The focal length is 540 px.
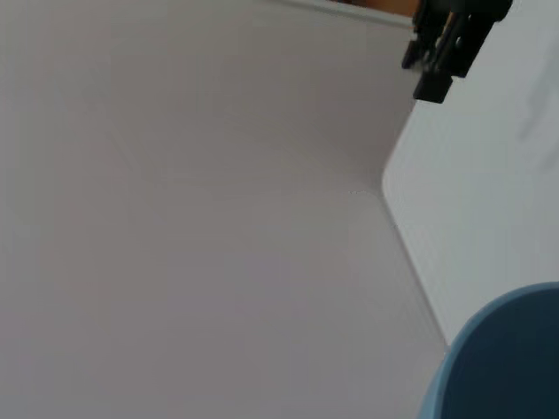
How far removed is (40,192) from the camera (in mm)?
565

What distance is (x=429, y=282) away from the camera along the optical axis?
583 millimetres

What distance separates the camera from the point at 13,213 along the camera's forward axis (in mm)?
534

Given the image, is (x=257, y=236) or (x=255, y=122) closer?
(x=257, y=236)

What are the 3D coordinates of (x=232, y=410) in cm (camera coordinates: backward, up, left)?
(-43.1, -16.0, 3.7)

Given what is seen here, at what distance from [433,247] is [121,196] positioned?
342 mm

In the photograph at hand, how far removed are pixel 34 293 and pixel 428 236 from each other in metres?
0.40

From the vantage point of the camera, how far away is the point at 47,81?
72.3cm

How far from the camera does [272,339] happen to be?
49.4 centimetres

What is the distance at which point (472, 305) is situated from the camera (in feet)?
1.66

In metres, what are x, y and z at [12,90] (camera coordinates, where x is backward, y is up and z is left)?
(-0.689, 0.151, 0.338)

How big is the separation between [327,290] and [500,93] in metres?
0.25

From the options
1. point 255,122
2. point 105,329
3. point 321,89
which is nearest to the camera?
point 105,329

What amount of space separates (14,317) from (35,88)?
1.227 ft

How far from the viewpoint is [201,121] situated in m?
0.74

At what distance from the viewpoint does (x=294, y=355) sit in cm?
48.6

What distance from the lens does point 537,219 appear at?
1.441 feet

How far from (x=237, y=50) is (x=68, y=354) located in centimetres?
65.5

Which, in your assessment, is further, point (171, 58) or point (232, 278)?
point (171, 58)

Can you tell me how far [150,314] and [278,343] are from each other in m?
0.12

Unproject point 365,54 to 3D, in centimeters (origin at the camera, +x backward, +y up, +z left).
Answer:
(-107.0, 30.5, -16.9)

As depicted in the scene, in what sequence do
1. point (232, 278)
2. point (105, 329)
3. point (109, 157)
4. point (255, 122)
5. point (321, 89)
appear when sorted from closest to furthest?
point (105, 329), point (232, 278), point (109, 157), point (255, 122), point (321, 89)

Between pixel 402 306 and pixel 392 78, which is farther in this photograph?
pixel 392 78
